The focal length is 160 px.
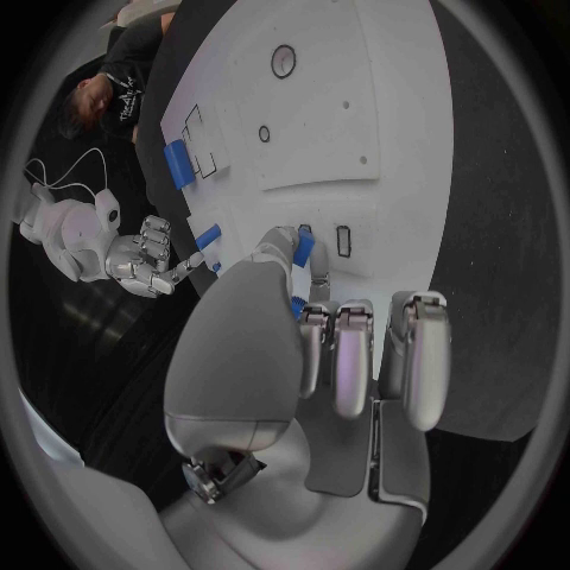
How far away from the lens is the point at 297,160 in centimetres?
11.2

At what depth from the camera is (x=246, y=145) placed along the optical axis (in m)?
0.136

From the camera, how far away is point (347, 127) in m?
0.080

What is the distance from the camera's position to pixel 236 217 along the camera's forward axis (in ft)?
0.671

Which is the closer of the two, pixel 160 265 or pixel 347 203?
pixel 347 203

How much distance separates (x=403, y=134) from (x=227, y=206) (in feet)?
0.679

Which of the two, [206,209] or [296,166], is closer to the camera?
[296,166]

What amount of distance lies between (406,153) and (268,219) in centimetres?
13.2

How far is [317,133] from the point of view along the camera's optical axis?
9.2 centimetres

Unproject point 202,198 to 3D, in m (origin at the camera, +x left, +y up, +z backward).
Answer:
(0.142, 0.118, -0.234)

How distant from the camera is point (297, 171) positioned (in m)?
0.117

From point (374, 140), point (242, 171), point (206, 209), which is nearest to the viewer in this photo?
point (374, 140)

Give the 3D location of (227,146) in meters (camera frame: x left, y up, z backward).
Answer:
(0.067, 0.127, -0.149)

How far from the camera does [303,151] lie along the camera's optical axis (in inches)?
4.12

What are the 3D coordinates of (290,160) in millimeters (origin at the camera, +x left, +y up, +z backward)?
(-3, 81, -115)

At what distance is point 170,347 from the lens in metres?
0.996

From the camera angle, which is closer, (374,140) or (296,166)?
(374,140)

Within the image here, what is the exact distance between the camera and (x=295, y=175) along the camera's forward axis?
0.120 meters

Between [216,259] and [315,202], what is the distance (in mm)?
220

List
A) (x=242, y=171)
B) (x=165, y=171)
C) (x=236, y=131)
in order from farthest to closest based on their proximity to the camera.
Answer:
(x=165, y=171), (x=242, y=171), (x=236, y=131)

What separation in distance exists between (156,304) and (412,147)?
149.8 cm

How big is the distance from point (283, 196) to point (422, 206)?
0.118 metres

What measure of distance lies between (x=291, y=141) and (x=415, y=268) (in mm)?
127
